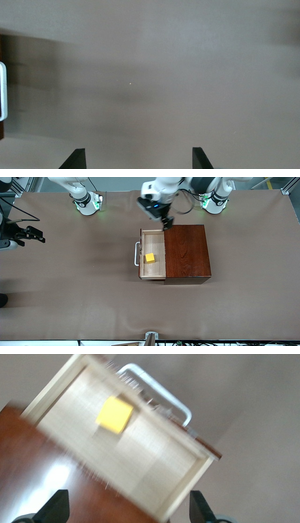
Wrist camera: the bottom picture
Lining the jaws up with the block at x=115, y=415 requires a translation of 4.4 centimeters left and 5.7 centimeters up.
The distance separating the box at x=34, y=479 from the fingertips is 23.1 centimeters.
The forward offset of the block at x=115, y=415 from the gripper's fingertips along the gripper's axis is 25.5 centimeters.
